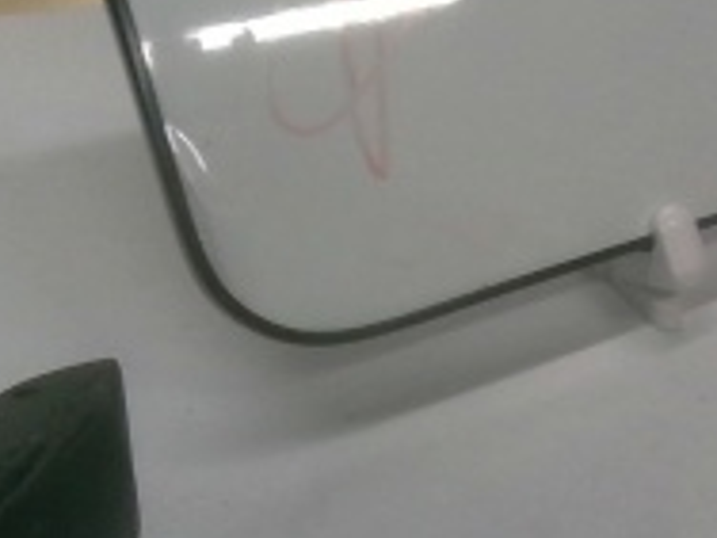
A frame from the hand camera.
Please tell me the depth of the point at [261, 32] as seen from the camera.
It's roughly 190 mm from the lens.
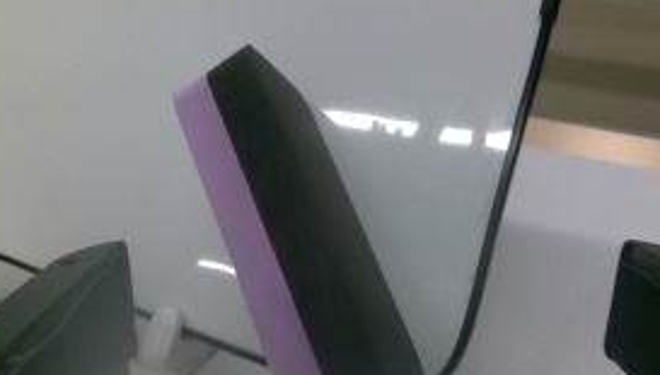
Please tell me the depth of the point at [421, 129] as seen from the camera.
It's roughly 177 mm from the lens.
